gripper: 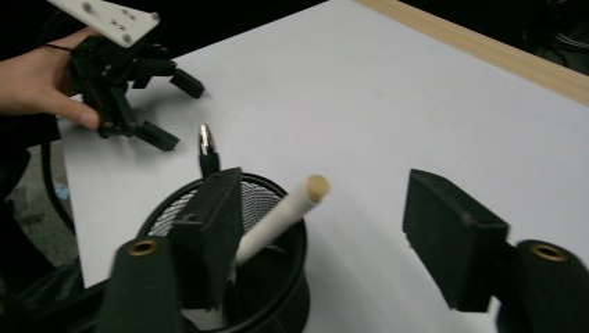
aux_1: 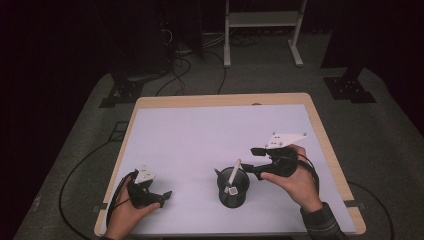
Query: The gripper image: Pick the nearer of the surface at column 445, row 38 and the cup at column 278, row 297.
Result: The cup at column 278, row 297.
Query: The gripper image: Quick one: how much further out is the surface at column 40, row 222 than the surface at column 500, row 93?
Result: 725 mm.
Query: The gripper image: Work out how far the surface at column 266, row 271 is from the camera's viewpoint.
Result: 230 mm.
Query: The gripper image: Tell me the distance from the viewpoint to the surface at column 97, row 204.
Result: 297 mm.
